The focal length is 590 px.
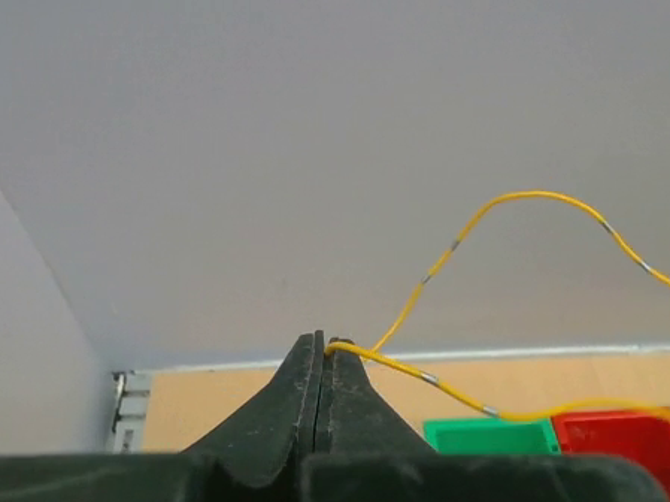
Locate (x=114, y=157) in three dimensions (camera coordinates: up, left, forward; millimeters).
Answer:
(72, 171, 460)

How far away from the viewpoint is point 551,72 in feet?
1.373

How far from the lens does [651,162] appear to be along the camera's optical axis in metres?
0.481

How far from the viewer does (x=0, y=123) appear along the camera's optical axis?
43.2cm

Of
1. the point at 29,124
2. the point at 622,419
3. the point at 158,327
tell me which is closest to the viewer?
the point at 29,124

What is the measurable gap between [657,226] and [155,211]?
45.6 centimetres

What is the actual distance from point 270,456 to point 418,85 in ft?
1.261

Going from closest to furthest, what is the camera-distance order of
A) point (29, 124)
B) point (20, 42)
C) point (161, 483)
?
point (161, 483) < point (20, 42) < point (29, 124)

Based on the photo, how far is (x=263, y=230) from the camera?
20.69 inches

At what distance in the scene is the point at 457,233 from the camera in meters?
0.538

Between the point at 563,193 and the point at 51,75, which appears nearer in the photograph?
the point at 51,75

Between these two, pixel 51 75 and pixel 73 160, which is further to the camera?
pixel 73 160

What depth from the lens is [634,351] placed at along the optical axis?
26.76 inches

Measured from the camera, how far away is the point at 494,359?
0.674 metres

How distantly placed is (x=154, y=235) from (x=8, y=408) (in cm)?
18.2

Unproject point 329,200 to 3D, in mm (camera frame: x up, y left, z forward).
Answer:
(42, 5, 502)

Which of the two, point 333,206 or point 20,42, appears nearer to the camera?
point 20,42

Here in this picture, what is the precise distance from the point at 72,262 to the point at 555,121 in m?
0.437

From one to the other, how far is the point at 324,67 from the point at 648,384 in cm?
51.7

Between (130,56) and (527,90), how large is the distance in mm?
279

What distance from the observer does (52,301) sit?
550 millimetres

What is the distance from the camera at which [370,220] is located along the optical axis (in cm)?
52.1

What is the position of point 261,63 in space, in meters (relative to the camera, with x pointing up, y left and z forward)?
(0.127, 0.050, 0.407)
